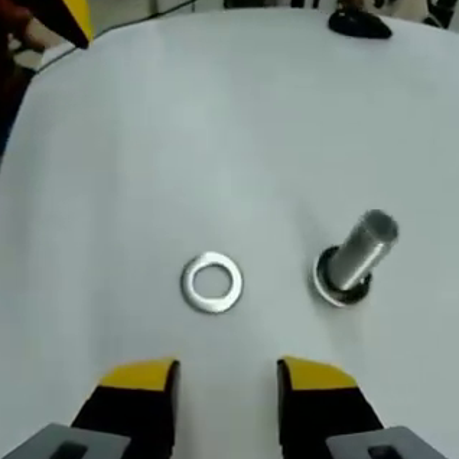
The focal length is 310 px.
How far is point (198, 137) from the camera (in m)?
0.24
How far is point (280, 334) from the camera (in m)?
0.16
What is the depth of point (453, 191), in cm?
20.6
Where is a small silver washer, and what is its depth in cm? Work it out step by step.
Position in the image: (214, 306)
Endpoints: (190, 261), (233, 304)
Apparent span = sqrt((233 - 190)**2 + (304 - 261)**2) = 61 px
True span ~ 3.6 cm
Distance from the camera = focal length * true span / apparent span = 310 * 3.6 / 61 = 18.3 cm
